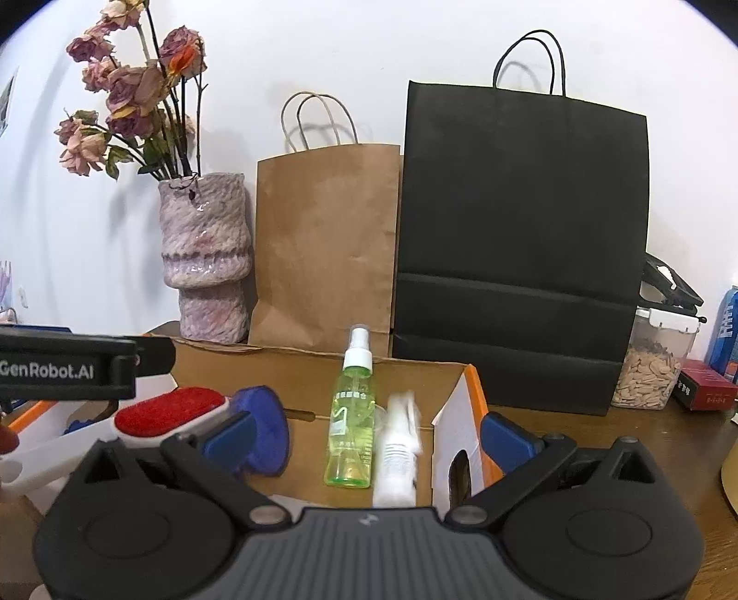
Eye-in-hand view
distance from camera to the green spray bottle (inches): 9.3
the green spray bottle physical width (inches): 1.2
